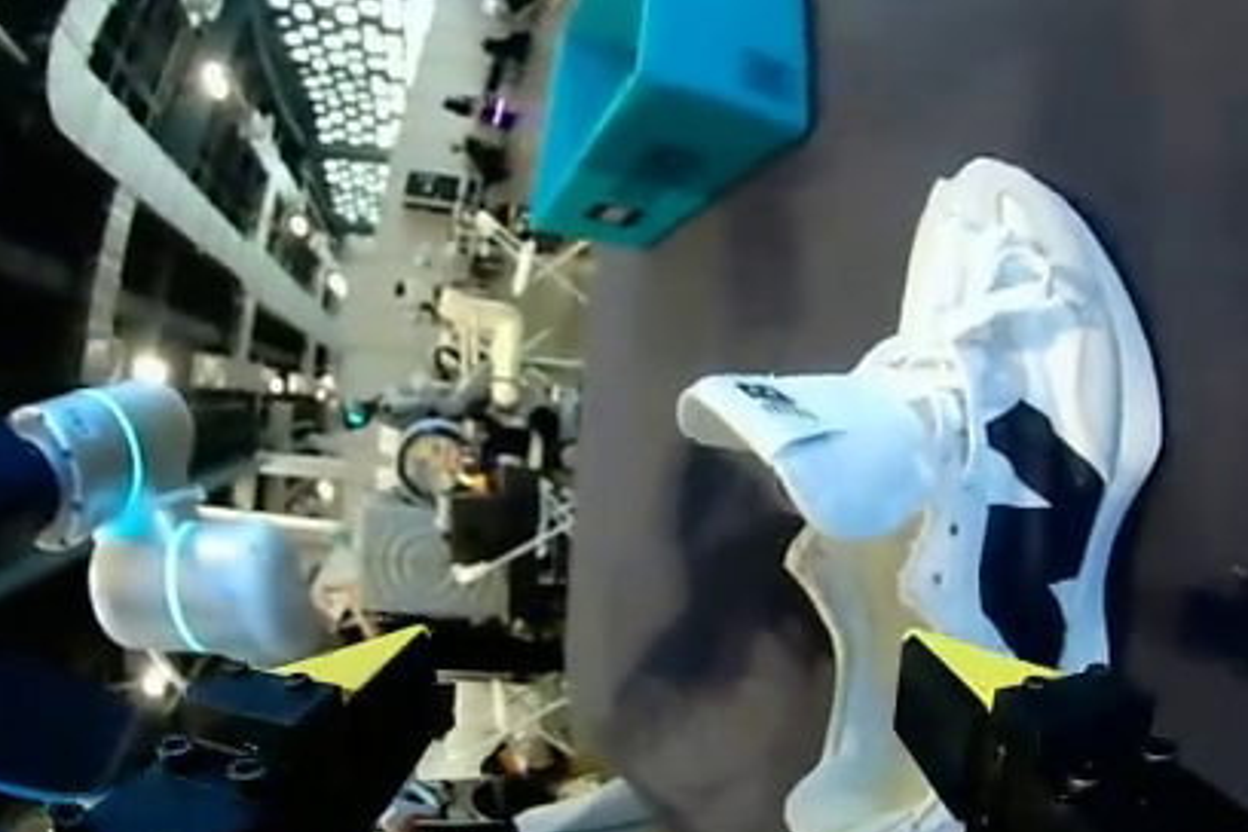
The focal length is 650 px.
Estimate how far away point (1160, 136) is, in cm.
19.4
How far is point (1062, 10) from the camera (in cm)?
23.4
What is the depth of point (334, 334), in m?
6.528
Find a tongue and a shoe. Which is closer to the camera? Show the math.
Tongue: at (842, 442), depth ≈ 17.2 cm
Shoe: at (867, 802), depth ≈ 19.2 cm
Comparison: 17.2 < 19.2
Closer to the camera: tongue
